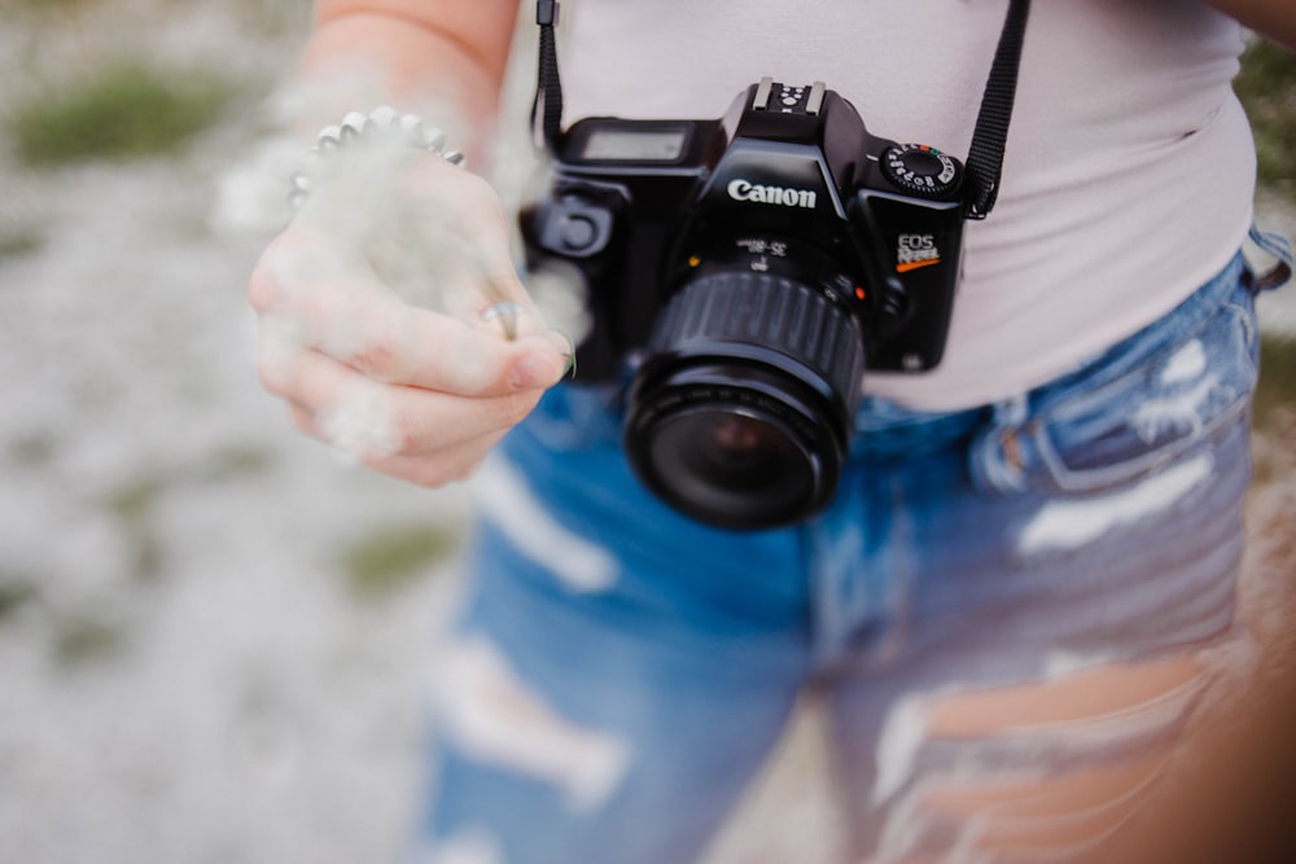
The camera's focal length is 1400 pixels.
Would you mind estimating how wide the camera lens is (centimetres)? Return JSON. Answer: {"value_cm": 6.6}
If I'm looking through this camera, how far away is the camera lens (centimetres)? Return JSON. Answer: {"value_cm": 42.1}
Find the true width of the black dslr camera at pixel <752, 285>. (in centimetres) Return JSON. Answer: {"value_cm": 13.9}
